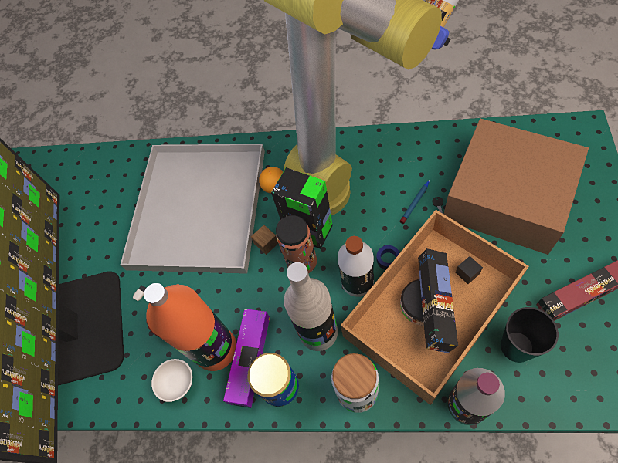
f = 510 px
What's the distance from my viewpoint to the bottle @ x=189, y=326?
A: 0.205 m
B: 0.399 m
C: 1.518 m
D: 0.778 m

D

Which is the more faraway one, the tray @ x=195, y=209 or the cup @ x=528, y=335?
A: the cup
B: the tray

B

Find the distance between the spot at x=593, y=181 and the camera.
A: 4.047 m
B: 2.084 m
C: 0.553 m
D: 1.074 m

D

